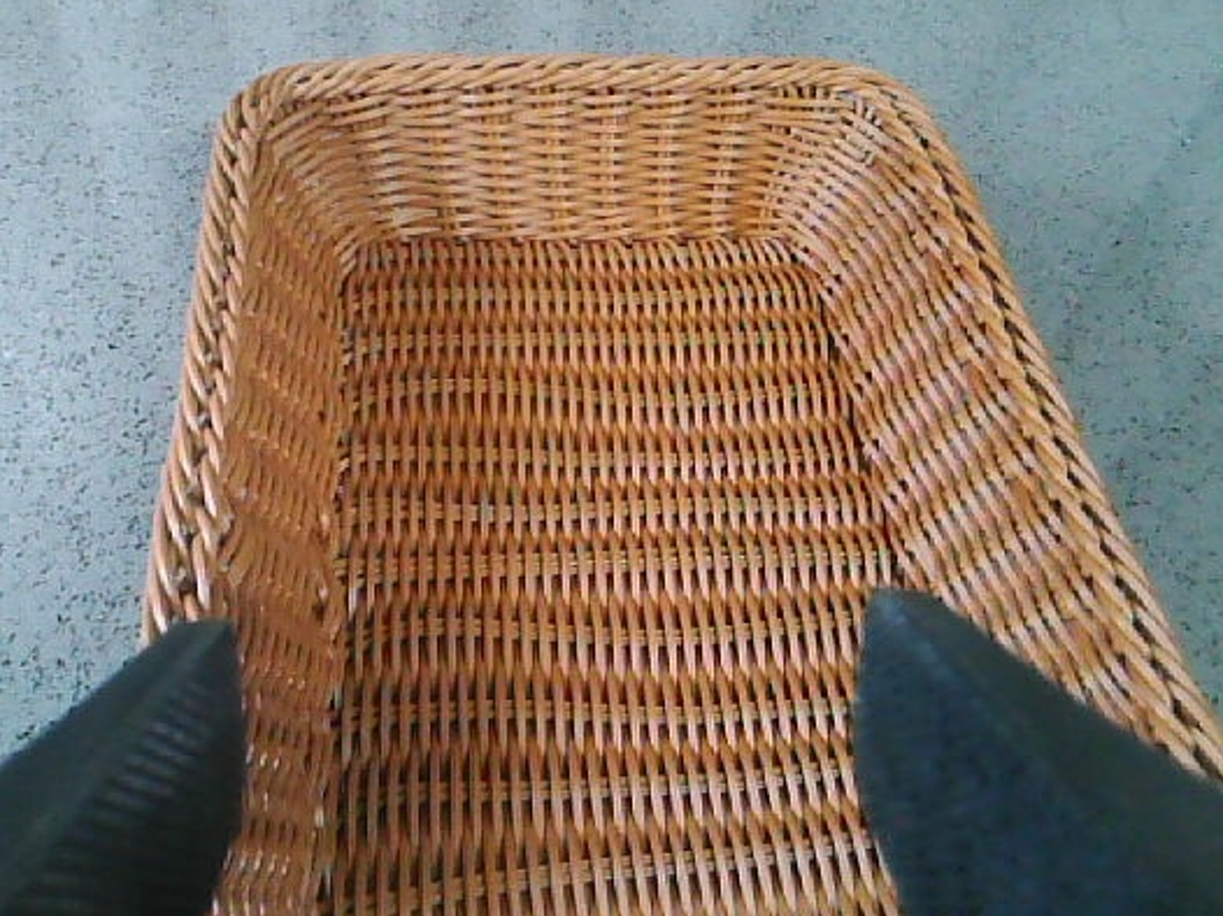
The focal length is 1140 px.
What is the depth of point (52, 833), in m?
0.07
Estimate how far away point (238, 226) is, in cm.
34.5
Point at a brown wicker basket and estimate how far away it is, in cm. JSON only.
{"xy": [594, 368], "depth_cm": 38.9}
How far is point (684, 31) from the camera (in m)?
0.54
